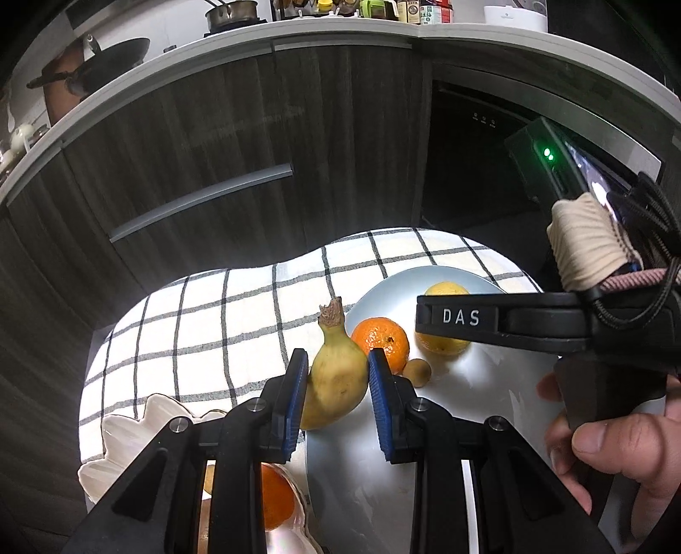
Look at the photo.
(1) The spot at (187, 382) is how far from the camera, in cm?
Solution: Approximately 21.5 centimeters
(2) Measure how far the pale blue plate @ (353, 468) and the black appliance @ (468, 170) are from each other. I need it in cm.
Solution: Approximately 66.2 centimeters
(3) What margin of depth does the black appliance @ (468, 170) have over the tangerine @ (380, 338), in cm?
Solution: Approximately 36.2 centimeters
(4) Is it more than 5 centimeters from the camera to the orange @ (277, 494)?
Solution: Yep
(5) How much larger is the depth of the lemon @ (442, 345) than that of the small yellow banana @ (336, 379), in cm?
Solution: Approximately 7.9 centimeters
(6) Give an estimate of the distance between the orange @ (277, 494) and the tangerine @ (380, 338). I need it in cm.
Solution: Approximately 12.7 centimeters
